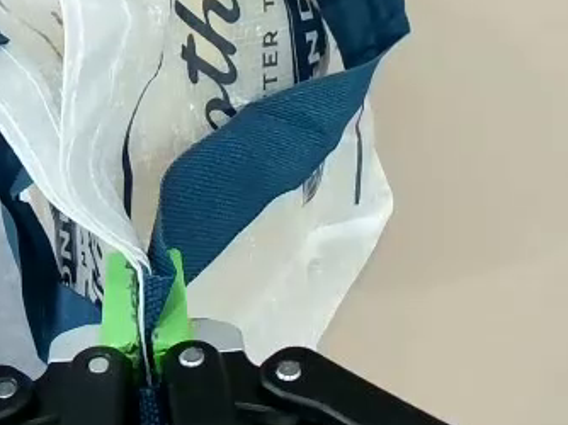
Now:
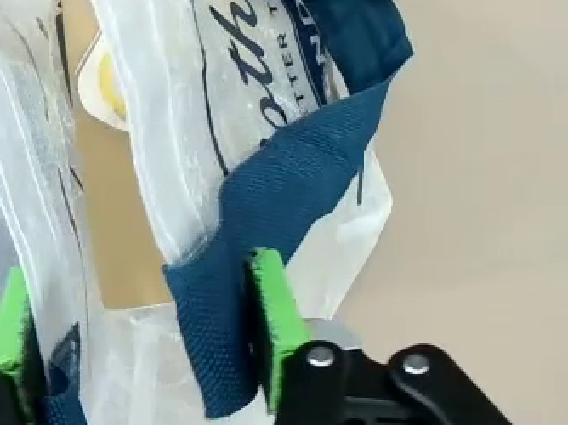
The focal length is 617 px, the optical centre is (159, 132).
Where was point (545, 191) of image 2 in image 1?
[550, 188]
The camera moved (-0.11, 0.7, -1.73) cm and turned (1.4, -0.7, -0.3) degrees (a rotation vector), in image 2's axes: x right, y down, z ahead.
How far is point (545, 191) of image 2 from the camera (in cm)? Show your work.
Match in image 1: (550, 188)
Lens distortion: too large to triangulate
Depth ≈ 35.8 cm
